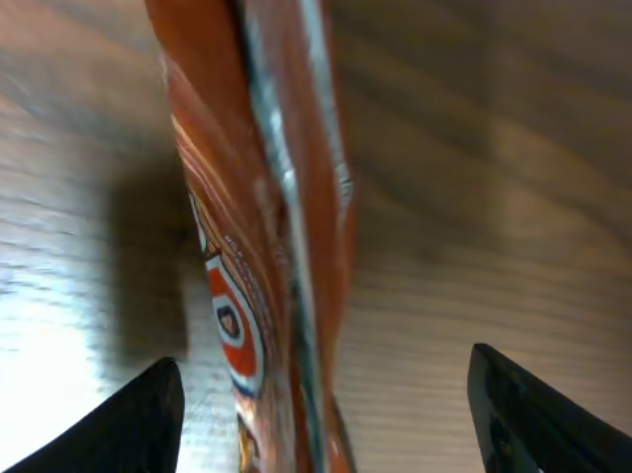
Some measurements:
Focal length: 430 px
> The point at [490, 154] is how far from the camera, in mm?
~121 millimetres
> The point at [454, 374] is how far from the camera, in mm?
~131 millimetres
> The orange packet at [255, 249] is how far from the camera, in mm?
~90 millimetres
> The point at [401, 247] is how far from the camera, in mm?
~118 millimetres
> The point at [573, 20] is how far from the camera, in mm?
~121 millimetres
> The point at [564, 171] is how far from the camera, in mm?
~129 millimetres
